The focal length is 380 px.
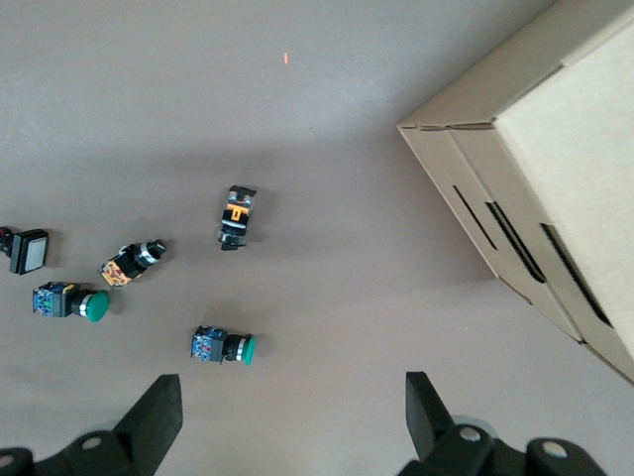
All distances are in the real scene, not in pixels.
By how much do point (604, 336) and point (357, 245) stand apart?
0.27 meters

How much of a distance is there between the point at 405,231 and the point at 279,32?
0.27 metres

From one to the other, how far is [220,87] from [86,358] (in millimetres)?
405

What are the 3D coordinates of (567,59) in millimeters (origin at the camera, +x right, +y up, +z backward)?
(135, 98, -207)

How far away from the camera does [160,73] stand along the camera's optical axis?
0.43 m

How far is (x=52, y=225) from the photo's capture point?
470 mm

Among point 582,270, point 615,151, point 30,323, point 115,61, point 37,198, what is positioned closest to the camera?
point 615,151

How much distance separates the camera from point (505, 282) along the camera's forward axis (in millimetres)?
482

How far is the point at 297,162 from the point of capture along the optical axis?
1.500 feet

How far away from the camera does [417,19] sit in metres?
0.42

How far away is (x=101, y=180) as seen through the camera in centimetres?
45.7

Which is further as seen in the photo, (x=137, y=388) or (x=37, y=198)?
(x=137, y=388)

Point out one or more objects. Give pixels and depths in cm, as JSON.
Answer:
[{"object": "box", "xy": [554, 178], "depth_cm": 21.7}]

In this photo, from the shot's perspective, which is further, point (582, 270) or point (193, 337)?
point (193, 337)

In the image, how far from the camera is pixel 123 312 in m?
0.51

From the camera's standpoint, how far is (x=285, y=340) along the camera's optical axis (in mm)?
523

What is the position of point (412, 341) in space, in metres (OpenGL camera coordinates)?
(0.129, -0.141, -0.529)

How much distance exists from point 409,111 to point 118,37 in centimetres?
33.4
